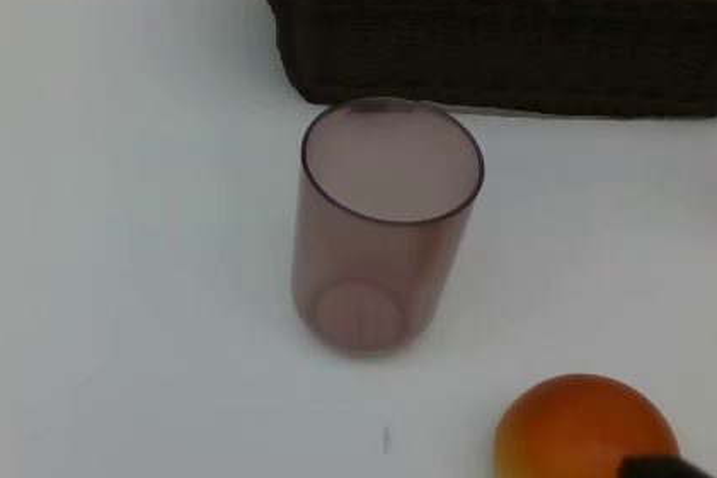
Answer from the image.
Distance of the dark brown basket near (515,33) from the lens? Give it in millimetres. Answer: 498 mm
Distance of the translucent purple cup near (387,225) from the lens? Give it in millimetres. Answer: 379 mm
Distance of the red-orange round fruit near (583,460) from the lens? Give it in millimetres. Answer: 382 mm
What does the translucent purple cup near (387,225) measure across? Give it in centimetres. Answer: 6.5 cm
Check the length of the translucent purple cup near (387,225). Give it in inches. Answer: 4.3 in
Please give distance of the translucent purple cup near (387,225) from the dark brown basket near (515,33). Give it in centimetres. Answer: 17.0 cm
